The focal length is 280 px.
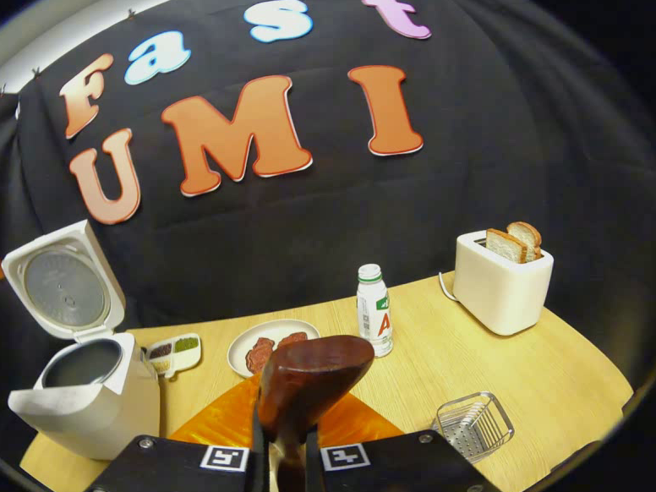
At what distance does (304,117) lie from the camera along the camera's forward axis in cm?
62.8

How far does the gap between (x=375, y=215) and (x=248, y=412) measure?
27.85 inches

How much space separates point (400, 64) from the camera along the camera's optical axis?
2.036 ft

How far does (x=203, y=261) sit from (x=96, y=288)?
38.9 centimetres

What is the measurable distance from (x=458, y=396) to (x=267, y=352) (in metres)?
0.38

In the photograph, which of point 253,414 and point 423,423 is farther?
point 423,423

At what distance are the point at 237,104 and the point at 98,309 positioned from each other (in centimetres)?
63.2

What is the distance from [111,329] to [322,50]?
3.048 ft

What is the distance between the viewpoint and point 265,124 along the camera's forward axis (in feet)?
2.01

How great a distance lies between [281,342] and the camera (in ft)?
1.76

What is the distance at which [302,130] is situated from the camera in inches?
25.16

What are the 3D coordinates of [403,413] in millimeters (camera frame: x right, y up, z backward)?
(126, -275, -320)

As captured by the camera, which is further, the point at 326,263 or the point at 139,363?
the point at 326,263

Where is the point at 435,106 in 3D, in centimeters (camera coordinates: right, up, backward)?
(34.4, 46.7, -67.3)

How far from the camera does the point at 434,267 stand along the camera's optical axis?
2.724 feet

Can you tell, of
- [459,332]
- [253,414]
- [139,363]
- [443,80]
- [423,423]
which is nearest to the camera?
[253,414]

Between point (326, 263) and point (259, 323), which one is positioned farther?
point (326, 263)

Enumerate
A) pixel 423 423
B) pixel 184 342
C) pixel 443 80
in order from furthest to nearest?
1. pixel 443 80
2. pixel 184 342
3. pixel 423 423

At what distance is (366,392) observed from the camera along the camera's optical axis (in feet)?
1.25

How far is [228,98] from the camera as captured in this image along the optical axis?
576 millimetres

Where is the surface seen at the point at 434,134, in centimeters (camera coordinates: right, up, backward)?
(32.6, 36.7, -70.0)

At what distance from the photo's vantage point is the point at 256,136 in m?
0.62

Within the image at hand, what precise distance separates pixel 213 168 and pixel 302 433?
69.6cm
